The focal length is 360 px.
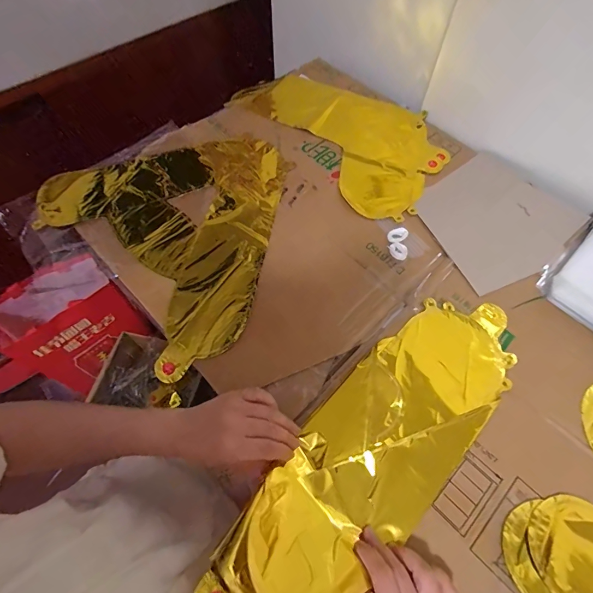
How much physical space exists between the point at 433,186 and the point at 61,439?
1.962ft

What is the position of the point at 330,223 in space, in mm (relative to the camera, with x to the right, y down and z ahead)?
(50, -109, 536)

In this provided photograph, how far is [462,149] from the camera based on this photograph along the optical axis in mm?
634

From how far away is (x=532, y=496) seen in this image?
0.369 meters

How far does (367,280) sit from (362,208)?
0.421 ft

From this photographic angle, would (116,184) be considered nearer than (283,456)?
No

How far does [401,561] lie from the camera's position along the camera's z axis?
0.325m

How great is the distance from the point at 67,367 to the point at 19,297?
21.3 centimetres

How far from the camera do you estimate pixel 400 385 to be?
0.419 m

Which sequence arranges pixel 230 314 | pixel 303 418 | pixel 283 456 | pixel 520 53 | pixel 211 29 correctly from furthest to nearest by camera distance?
pixel 211 29, pixel 520 53, pixel 230 314, pixel 303 418, pixel 283 456

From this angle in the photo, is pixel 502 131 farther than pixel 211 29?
No

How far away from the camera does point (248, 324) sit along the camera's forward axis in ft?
1.488

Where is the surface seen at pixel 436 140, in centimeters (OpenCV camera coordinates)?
(24.6, -27.4, 63.6)

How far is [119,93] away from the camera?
85.0 centimetres

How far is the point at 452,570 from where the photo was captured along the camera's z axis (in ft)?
1.120

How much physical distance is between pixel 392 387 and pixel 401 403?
1.9 cm

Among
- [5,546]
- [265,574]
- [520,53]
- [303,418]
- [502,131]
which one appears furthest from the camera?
[502,131]

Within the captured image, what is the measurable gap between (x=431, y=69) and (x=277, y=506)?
0.702 m

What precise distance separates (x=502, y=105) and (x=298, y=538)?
664 mm

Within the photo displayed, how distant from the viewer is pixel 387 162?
601 millimetres

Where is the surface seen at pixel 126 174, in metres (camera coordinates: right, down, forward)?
(-0.273, -0.197, 0.583)

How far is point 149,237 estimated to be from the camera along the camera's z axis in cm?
51.7

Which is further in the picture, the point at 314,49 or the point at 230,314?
the point at 314,49
